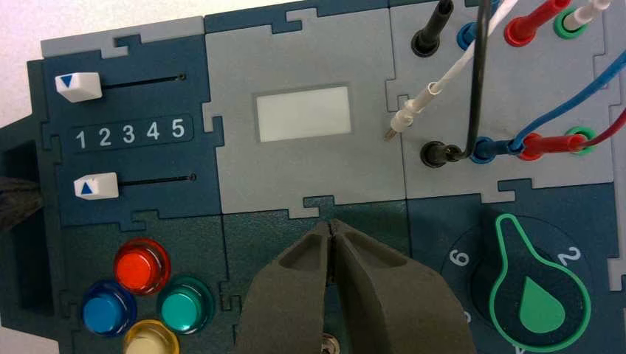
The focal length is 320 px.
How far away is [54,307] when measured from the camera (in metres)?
0.194

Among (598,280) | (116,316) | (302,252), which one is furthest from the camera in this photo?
(116,316)

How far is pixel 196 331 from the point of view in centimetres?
18.4

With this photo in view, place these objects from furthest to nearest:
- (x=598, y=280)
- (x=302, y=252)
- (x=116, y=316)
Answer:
(x=116, y=316)
(x=598, y=280)
(x=302, y=252)

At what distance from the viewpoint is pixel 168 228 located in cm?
18.5

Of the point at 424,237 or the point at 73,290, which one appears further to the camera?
the point at 73,290

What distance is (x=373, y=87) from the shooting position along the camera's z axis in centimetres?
16.9

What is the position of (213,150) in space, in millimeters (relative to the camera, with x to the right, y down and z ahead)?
(-56, -14, 180)

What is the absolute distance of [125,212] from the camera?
7.37 inches

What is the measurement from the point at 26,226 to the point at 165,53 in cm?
14.1

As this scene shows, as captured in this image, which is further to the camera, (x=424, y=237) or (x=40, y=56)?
(x=40, y=56)

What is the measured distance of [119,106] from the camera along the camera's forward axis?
18.5cm

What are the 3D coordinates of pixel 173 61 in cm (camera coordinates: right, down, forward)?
(-7.9, -6.6, 18.1)

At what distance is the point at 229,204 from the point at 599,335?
8.13 inches

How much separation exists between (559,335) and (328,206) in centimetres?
12.2

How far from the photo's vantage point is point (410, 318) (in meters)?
0.070

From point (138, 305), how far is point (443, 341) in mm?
184

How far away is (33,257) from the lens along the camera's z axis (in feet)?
0.644

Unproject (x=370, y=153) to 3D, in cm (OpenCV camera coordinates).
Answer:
(3.3, -1.2, 17.1)

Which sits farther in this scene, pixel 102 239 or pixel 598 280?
pixel 102 239

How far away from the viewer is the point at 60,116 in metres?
0.190

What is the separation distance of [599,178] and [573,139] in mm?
50

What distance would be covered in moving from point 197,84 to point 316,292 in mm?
148
